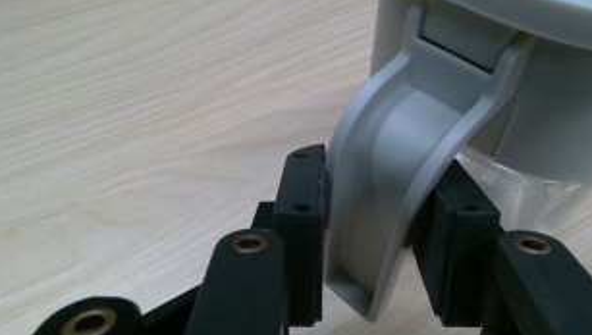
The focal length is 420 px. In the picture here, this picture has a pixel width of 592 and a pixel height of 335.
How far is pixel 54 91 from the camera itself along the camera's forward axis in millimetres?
228

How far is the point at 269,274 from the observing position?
0.068 m

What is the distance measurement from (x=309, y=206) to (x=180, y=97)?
0.154 metres

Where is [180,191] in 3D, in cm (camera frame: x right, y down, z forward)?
(-4.8, 1.0, 18.3)

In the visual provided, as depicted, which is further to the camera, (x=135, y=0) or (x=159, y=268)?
(x=135, y=0)

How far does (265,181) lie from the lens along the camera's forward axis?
0.599 feet

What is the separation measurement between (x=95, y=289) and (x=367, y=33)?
0.187 metres

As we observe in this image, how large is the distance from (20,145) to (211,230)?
4.14 inches

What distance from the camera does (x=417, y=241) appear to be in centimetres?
9.6

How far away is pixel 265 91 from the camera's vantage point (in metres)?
0.217

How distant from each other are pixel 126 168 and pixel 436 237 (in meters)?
0.151

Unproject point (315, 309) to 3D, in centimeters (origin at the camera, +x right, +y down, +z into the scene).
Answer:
(0.4, 3.0, 8.7)

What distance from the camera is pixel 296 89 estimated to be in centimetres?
21.7

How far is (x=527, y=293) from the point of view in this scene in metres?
0.060

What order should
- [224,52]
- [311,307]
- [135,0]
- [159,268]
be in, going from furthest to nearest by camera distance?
[135,0]
[224,52]
[159,268]
[311,307]

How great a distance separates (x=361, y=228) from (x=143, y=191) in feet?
0.384

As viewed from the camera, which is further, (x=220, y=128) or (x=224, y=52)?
(x=224, y=52)

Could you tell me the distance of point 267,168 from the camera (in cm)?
18.7

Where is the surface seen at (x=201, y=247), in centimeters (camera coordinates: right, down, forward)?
(-3.6, 3.1, 16.6)

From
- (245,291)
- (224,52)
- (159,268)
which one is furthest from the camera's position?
(224,52)

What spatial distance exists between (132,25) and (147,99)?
6.7cm

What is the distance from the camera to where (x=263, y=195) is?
0.585 ft

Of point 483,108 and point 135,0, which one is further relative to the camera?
point 135,0
